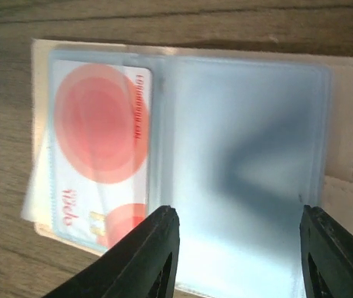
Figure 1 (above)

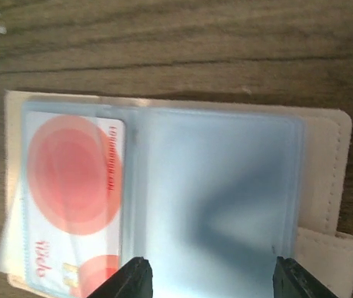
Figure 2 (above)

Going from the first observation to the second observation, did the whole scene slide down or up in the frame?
down
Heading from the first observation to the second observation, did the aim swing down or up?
up
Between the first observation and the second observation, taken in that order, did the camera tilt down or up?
up
